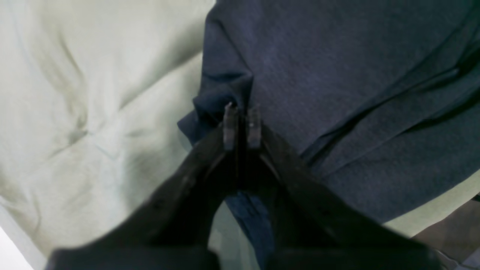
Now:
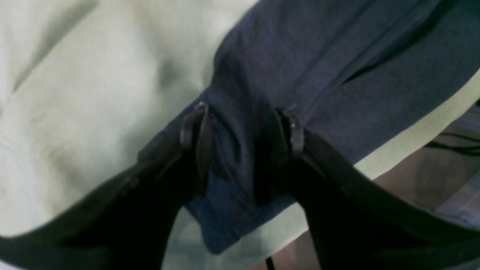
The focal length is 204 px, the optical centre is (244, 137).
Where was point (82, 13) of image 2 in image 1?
[190, 58]
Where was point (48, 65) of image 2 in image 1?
[157, 94]
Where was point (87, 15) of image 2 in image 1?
[194, 60]
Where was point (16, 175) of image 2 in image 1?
[110, 177]
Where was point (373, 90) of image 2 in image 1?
[433, 145]
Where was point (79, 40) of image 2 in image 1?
[184, 78]
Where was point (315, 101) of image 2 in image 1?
[376, 148]
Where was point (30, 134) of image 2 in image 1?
[130, 145]
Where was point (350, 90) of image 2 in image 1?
[410, 142]
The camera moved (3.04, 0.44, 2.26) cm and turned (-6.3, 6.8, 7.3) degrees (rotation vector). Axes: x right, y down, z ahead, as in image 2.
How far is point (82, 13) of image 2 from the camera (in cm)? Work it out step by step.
Same point in image 1: (190, 58)
Lens distortion: small
Without the rotation = (190, 58) rotated by (6.3, -6.8, -7.3) degrees = (147, 37)
Disparity in x = 147 - 82 = 65 px
Pixels from centre = 147 - 244 = -97 px
Depth = (focal length · move right - pixels from centre · move ahead) / disparity = (204 · 3.04 - (-97) · 2.26) / 65 = (620.16 - (-219.22)) / 65 = 839.38 / 65 = 12.9 cm
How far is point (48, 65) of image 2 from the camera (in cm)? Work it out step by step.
Same point in image 1: (157, 94)
Lens distortion: small
Without the rotation = (157, 94) rotated by (6.3, -6.8, -7.3) degrees = (117, 81)
Disparity in x = 117 - 48 = 69 px
Pixels from centre = 117 - 244 = -127 px
Depth = (focal length · move right - pixels from centre · move ahead) / disparity = (204 · 3.04 - (-127) · 2.26) / 69 = (620.16 - (-287.02)) / 69 = 907.18 / 69 = 13.1 cm
